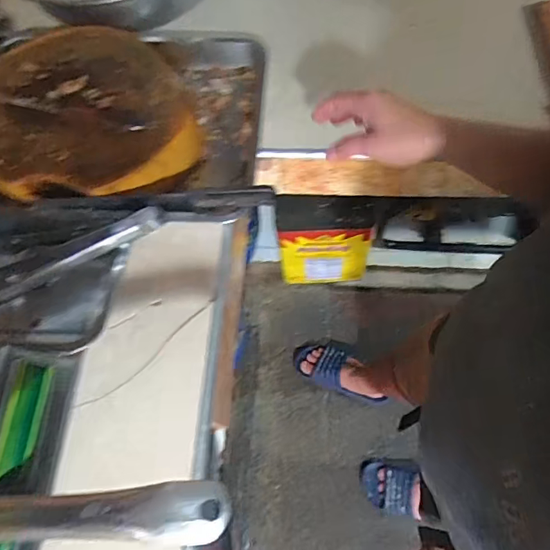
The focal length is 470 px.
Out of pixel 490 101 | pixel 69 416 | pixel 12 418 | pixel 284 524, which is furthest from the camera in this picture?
pixel 284 524

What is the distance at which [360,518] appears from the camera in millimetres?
1317

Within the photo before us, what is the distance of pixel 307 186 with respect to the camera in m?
0.780

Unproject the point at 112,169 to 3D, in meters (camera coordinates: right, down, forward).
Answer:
(-0.208, -0.140, 0.626)

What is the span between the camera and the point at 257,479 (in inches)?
52.01

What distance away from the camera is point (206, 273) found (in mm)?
654

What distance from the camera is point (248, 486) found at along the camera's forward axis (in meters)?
1.308

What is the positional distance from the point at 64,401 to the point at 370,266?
0.963 metres

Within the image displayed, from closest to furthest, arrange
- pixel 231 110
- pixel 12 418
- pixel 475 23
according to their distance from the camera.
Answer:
1. pixel 12 418
2. pixel 231 110
3. pixel 475 23

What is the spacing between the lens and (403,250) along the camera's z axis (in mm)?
1351

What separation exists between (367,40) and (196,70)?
0.439m

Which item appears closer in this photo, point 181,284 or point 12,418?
point 12,418

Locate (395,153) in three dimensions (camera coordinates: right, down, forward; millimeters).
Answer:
(123, -124, 458)

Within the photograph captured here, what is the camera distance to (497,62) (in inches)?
40.64

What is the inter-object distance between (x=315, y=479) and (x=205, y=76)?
106.3 cm

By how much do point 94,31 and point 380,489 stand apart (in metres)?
1.222

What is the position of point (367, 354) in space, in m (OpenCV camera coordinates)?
(0.274, 0.223, 1.393)

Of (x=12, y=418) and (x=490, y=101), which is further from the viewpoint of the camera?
(x=490, y=101)

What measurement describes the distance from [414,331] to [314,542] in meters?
0.606

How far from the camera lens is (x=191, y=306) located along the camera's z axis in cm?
63.6

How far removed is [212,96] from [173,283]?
1.008 feet

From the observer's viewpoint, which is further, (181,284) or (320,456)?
(320,456)

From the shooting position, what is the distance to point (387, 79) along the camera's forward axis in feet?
3.517
